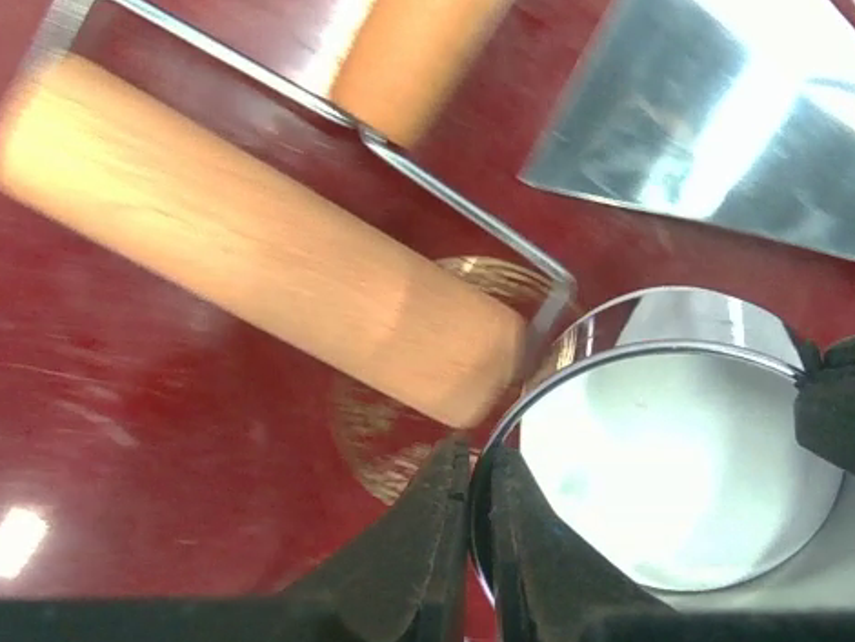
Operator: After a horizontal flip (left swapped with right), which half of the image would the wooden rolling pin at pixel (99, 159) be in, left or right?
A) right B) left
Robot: A
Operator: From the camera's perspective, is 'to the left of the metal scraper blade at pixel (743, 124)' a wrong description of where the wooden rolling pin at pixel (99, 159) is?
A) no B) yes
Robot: A
